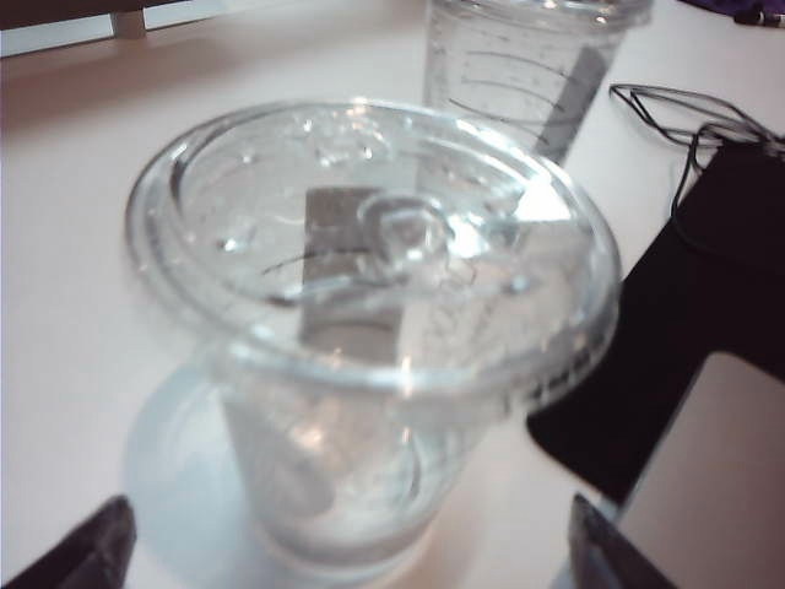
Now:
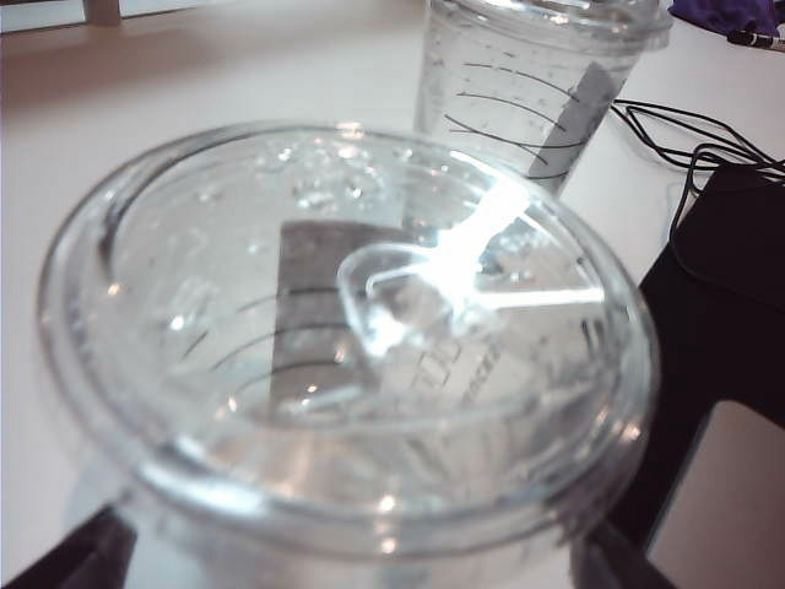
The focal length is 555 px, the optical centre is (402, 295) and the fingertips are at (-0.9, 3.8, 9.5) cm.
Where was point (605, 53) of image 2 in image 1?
[592, 32]
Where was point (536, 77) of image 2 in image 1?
[529, 59]
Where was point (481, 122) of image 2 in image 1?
[482, 103]
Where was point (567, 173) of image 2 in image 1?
[566, 150]
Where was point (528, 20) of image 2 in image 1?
[518, 6]
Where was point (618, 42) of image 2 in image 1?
[605, 21]
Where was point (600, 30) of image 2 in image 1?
[587, 11]
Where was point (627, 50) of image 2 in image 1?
[613, 28]
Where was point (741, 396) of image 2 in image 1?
[732, 347]
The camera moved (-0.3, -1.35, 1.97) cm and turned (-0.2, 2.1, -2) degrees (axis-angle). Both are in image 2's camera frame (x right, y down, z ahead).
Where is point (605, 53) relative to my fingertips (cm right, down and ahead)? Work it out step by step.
In image 1: (592, 32)
Lens distortion: small
Corrected for the turn = (592, 32) rotated by (0.2, -2.1, 2) degrees = (579, 39)
Parallax in x = 579 - 605 = -26 px
Pixels from centre = 579 - 402 = 177 px
Depth = (focal length · move right - pixels from centre · move ahead) / parallax = (555 · (-0.3) - 177 · 1.97) / (-26) = (-166.5 - 348.69) / (-26) = -515.19 / (-26) = 19.8 cm
Right of the camera = (x - centre x) · depth / focal length = (605 - 402) · 19.8 / 555 = 7.2 cm
Down from the camera = (y - centre y) · depth / focal length = (53 - 295) · 19.8 / 555 = -8.6 cm
Offset = (right, down, depth) - fingertips = (7.2, -8.6, 19.8) - (-0.9, 3.8, 9.5) = (8.1, -12.4, 10.3) cm
Between the fingers? no
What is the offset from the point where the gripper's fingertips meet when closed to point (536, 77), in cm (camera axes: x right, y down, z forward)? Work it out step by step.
In image 1: (529, 59)
Lens distortion: small
Corrected for the turn = (529, 59) rotated by (0.2, -2.1, 2) degrees = (516, 63)
Parallax in x = 516 - 536 = -20 px
Pixels from centre = 516 - 402 = 114 px
Depth = (focal length · move right - pixels from centre · move ahead) / parallax = (555 · (-0.3) - 114 · 1.97) / (-20) = (-166.5 - 224.58) / (-20) = -391.08 / (-20) = 19.6 cm
Right of the camera = (x - centre x) · depth / focal length = (536 - 402) · 19.6 / 555 = 4.7 cm
Down from the camera = (y - centre y) · depth / focal length = (77 - 295) · 19.6 / 555 = -7.7 cm
Offset = (right, down, depth) - fingertips = (4.7, -7.7, 19.6) - (-0.9, 3.8, 9.5) = (5.6, -11.5, 10.1) cm
Between the fingers? no
